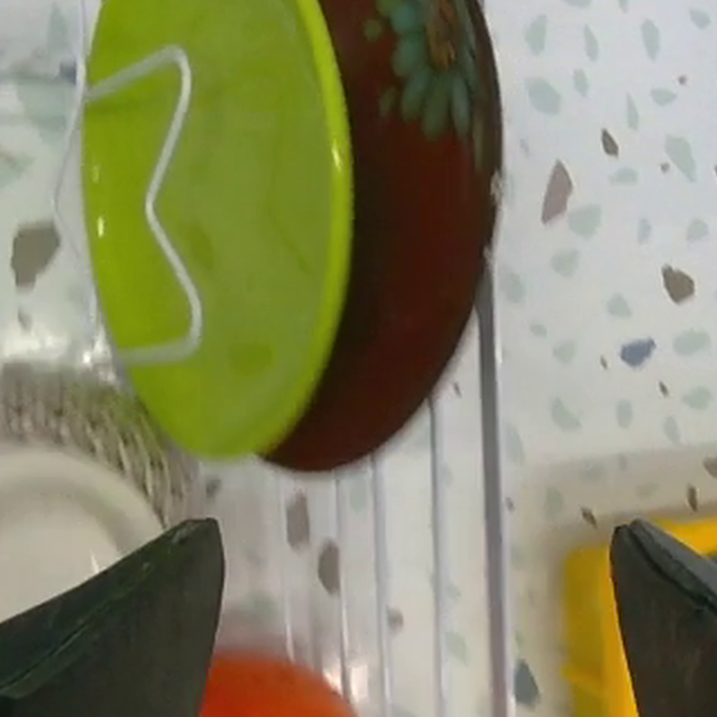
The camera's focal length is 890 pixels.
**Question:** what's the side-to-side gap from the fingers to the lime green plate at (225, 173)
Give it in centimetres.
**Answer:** From here, 4.8 centimetres to the left.

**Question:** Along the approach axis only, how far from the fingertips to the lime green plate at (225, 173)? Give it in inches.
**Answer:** About 4.3 inches, forward only.

